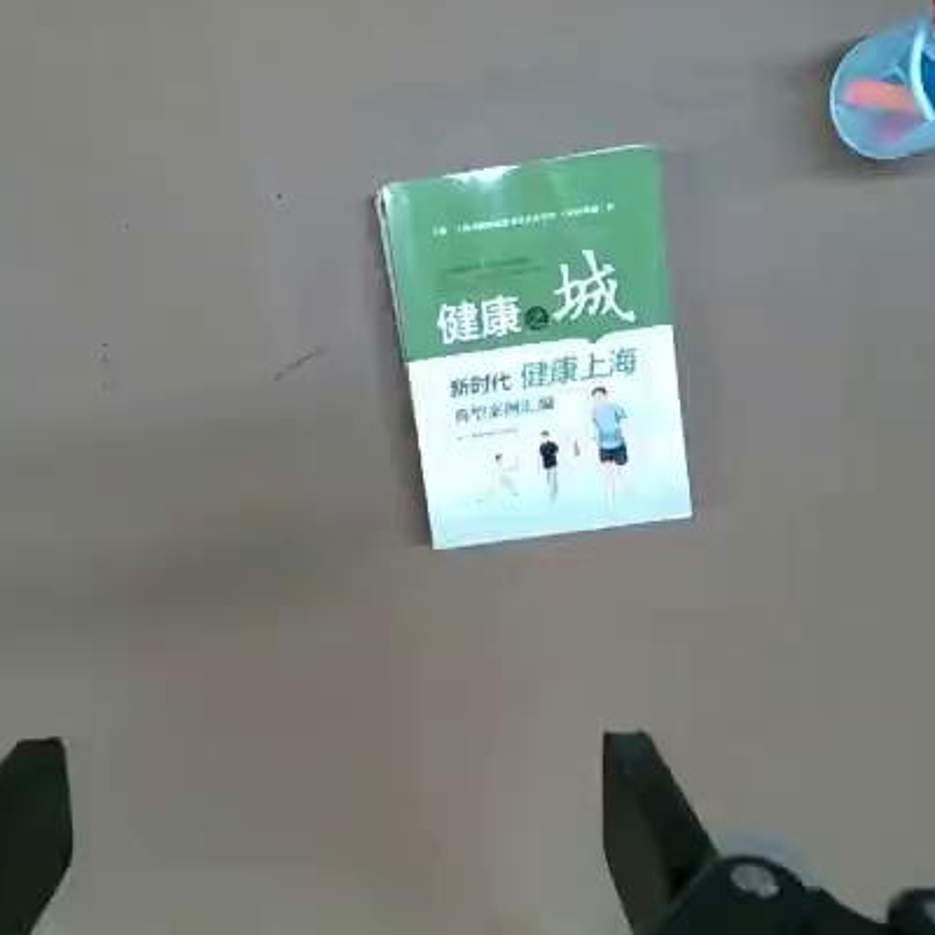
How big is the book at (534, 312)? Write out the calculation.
Real span ~ 23.9 cm
Edge pixels: (516, 166), (563, 532)
Span in the image = sqrt((563 - 516)**2 + (532 - 166)**2) = 369 px
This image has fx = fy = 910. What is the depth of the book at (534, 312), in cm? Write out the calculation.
Distance from the camera = focal length * real span / span in the image = 910 * 23.9 / 369 = 58.9 cm
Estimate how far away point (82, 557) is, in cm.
64.3
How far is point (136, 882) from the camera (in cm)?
68.1
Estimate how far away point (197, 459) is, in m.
0.633
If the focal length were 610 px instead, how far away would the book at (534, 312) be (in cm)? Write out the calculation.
Distance from the camera = focal length * real span / span in the image = 610 * 23.9 / 369 = 39.5 cm
